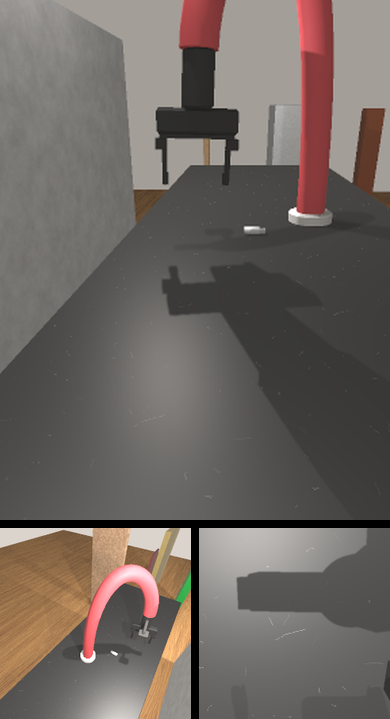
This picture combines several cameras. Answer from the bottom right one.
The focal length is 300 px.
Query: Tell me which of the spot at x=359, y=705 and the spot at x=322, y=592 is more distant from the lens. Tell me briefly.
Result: Looks like the spot at x=359, y=705.
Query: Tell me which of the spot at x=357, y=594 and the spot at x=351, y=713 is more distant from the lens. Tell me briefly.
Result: Looks like the spot at x=351, y=713.
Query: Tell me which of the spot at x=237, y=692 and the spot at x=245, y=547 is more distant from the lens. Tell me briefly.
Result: Looks like the spot at x=237, y=692.
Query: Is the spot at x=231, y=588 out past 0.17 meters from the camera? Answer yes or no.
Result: Yes
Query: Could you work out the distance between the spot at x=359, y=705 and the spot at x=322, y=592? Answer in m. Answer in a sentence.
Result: It's about 0.11 meters.
